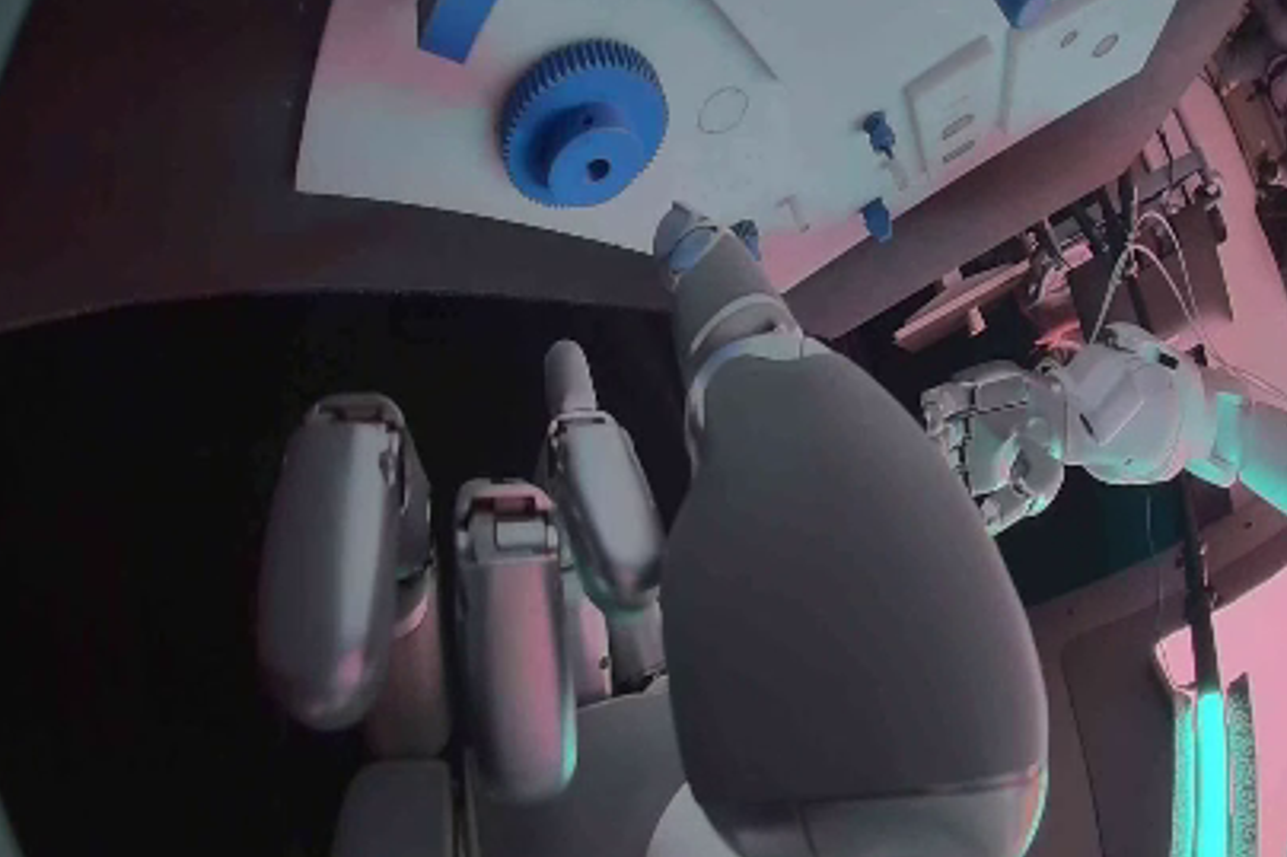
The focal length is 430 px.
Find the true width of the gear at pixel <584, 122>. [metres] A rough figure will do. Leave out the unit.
0.06
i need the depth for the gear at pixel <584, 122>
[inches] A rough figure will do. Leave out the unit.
5
